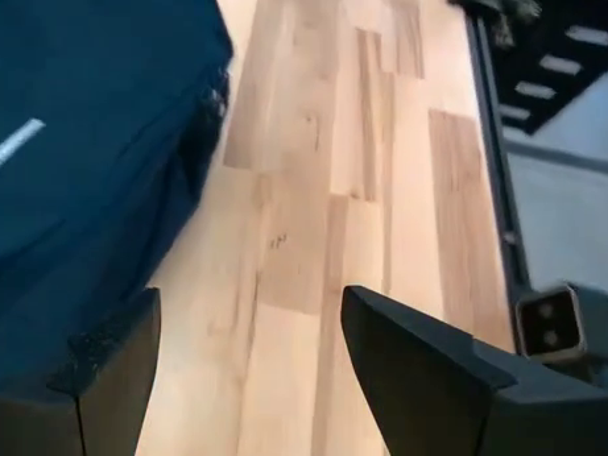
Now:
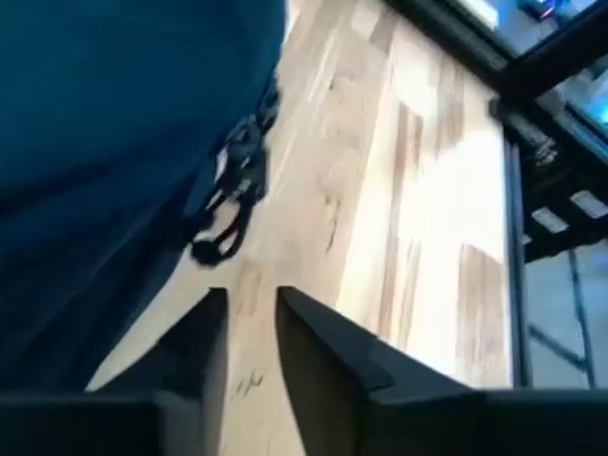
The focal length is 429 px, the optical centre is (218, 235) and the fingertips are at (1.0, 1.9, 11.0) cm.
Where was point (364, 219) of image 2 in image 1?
[341, 123]
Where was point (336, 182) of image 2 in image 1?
[313, 106]
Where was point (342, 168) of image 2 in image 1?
[316, 95]
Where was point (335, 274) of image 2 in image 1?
[325, 164]
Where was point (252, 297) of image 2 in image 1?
[269, 193]
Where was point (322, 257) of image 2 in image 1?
[313, 154]
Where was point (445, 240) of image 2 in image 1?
[415, 114]
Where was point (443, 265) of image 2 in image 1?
[416, 134]
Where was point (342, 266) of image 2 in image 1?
[329, 158]
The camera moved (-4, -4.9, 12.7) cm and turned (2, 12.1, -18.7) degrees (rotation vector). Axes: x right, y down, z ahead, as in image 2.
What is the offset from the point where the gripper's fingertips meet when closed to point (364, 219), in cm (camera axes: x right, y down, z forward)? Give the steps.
In image 1: (341, 123)
Lens distortion: small
Without the rotation = (341, 123) rotated by (-2, -12.1, 18.7) degrees = (273, 172)
Disparity in x = 273 - 364 = -91 px
Pixels from centre = 273 - 218 = 55 px
Depth = (focal length · move right - pixels from centre · move ahead) / disparity = (429 · (-4) - 55 · 12.7) / (-91) = (-1716 - 698.5) / (-91) = -2414.5 / (-91) = 26.5 cm
Right of the camera = (x - centre x) · depth / focal length = (364 - 218) · 26.5 / 429 = 9.0 cm
Down from the camera = (y - centre y) · depth / focal length = (219 - 235) · 26.5 / 429 = -1.0 cm
Offset = (right, down, depth) - fingertips = (9.0, -1.0, 26.5) - (1.0, 1.9, 11.0) = (8.0, -2.9, 15.5) cm
Would closing now pinch that exact spot? no
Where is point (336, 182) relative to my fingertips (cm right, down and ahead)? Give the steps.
In image 1: (313, 106)
Lens distortion: small
Without the rotation = (313, 106) rotated by (-2, -12.1, 18.7) degrees = (254, 147)
Disparity in x = 254 - 336 = -82 px
Pixels from centre = 254 - 218 = 36 px
Depth = (focal length · move right - pixels from centre · move ahead) / disparity = (429 · (-4) - 36 · 12.7) / (-82) = (-1716 - 457.2) / (-82) = -2173.2 / (-82) = 26.5 cm
Right of the camera = (x - centre x) · depth / focal length = (336 - 218) · 26.5 / 429 = 7.3 cm
Down from the camera = (y - centre y) · depth / focal length = (182 - 235) · 26.5 / 429 = -3.3 cm
Offset = (right, down, depth) - fingertips = (7.3, -3.3, 26.5) - (1.0, 1.9, 11.0) = (6.3, -5.2, 15.5) cm
Would closing now pinch that exact spot? no
